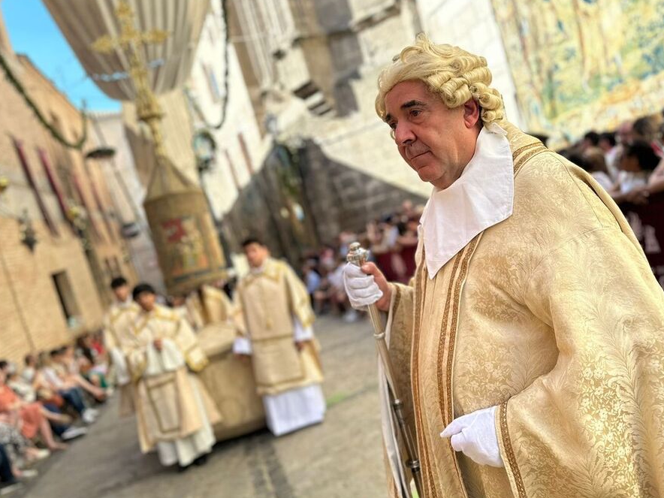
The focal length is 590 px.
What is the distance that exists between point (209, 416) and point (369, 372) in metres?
2.08

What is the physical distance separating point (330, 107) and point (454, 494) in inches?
636

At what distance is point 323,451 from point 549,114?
679cm

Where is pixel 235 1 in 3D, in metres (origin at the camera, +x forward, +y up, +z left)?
(18.85, 7.86, 3.07)

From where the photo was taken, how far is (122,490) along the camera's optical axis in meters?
5.59

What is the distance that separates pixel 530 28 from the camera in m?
9.28

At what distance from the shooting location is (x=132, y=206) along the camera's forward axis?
3483 cm

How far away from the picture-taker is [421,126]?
157cm

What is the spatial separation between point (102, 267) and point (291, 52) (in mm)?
10911

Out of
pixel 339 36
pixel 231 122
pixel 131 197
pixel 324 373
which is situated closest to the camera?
pixel 324 373

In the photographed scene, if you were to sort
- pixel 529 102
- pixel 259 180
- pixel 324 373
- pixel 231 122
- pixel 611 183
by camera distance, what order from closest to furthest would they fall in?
pixel 611 183
pixel 324 373
pixel 529 102
pixel 259 180
pixel 231 122

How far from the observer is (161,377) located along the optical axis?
18.2ft

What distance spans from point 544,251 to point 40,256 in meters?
14.9

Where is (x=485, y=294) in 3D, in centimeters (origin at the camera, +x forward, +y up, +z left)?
(151, -11, -39)

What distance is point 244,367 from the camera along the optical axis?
240 inches

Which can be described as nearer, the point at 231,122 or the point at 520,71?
the point at 520,71

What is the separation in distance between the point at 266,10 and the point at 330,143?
435 cm

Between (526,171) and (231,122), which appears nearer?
(526,171)

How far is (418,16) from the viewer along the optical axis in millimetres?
15161

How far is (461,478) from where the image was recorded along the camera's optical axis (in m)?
1.62

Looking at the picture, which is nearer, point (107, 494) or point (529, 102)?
point (107, 494)

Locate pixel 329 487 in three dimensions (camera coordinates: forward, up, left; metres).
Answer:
(4.19, -1.68, 0.02)

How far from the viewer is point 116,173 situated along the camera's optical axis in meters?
33.3
